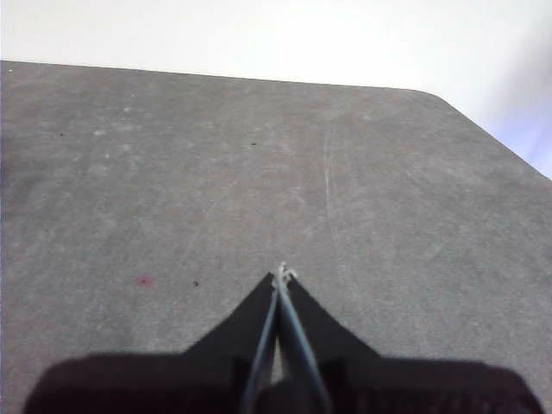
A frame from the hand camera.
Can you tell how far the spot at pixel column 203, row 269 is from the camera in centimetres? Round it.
30 centimetres
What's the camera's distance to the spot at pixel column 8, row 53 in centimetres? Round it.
67 centimetres
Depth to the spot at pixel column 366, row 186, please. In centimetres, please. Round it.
44 centimetres
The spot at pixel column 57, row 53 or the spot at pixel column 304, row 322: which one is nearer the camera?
the spot at pixel column 304, row 322
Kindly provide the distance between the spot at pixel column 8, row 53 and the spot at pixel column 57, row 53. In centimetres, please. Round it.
8 centimetres
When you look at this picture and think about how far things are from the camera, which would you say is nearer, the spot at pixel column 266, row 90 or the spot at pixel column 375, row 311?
the spot at pixel column 375, row 311
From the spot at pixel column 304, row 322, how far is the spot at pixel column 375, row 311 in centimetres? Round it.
21 centimetres
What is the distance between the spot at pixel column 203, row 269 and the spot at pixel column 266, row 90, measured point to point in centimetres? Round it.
48 centimetres
